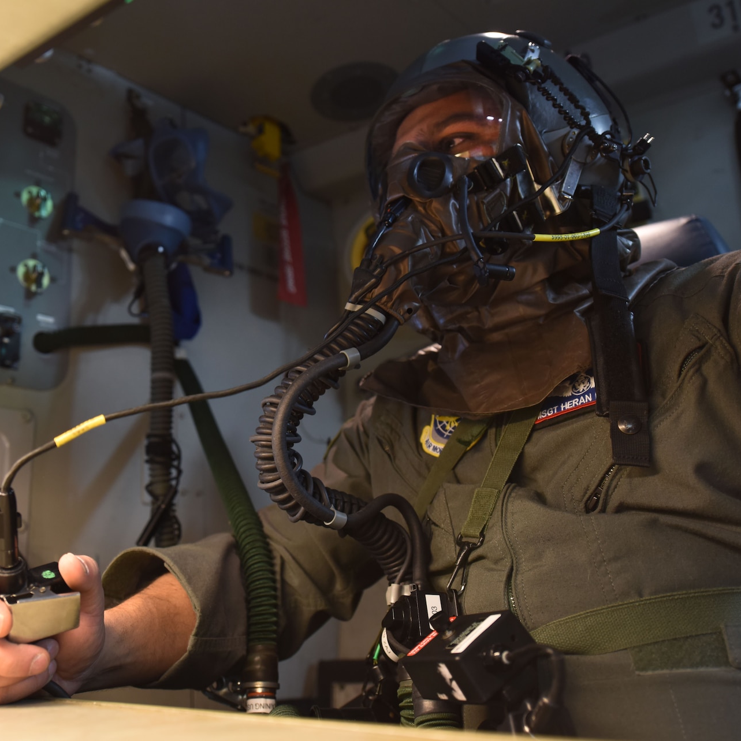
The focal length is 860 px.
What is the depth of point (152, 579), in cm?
91.0
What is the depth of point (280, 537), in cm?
94.6
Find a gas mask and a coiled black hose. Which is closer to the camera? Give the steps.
Gas mask: pixel (498, 227), depth ≈ 81.8 cm
Coiled black hose: pixel (160, 391), depth ≈ 118.8 cm
Compare the depths: 81.8 < 118.8
Closer to the camera: gas mask
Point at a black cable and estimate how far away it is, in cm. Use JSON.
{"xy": [300, 359], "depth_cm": 78.5}
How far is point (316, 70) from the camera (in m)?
1.447
